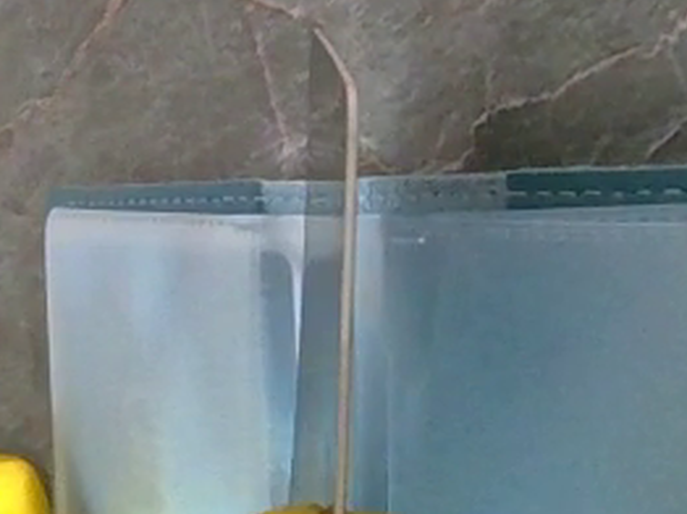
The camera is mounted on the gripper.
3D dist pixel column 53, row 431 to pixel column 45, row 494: 2.4 centimeters
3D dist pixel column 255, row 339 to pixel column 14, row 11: 10.4 centimeters
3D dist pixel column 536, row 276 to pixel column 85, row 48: 10.8 centimeters
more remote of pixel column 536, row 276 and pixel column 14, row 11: Pixel column 14, row 11
